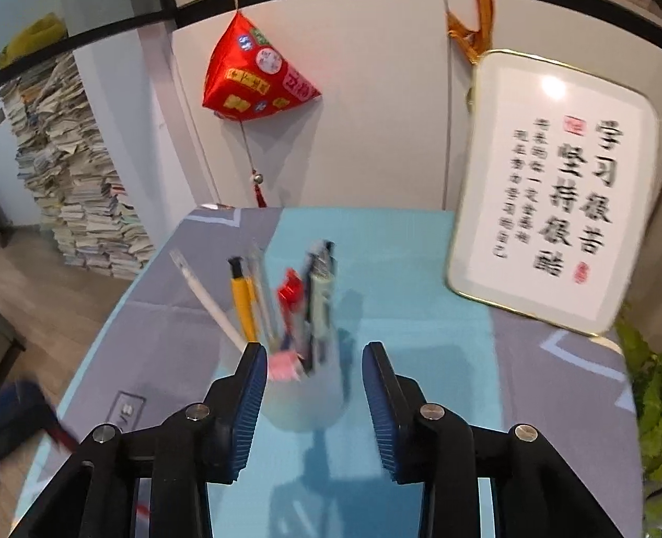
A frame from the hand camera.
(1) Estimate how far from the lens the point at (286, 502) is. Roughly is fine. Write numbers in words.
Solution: Seven inches.
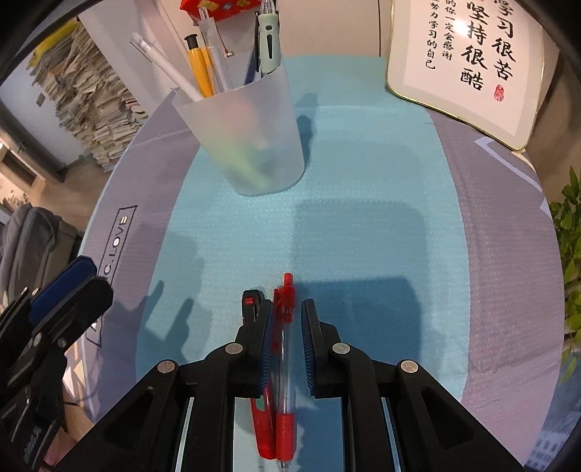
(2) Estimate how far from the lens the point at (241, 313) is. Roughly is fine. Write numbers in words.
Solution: Six inches.
